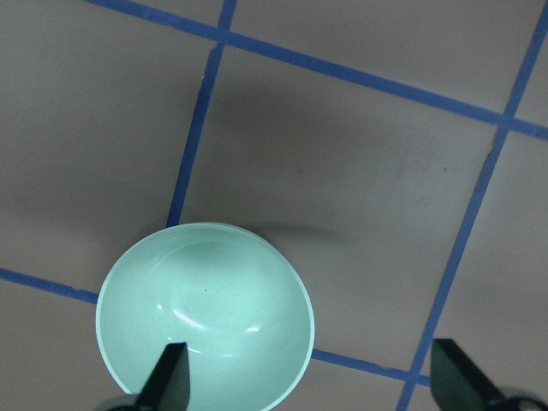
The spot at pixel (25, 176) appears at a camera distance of 32.0 cm.
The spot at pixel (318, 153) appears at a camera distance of 31.7 cm.
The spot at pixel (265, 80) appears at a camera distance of 30.7 cm.
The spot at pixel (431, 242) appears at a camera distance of 33.1 cm.
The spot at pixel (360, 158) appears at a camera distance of 31.8 cm.
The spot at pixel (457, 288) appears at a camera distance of 33.7 cm.
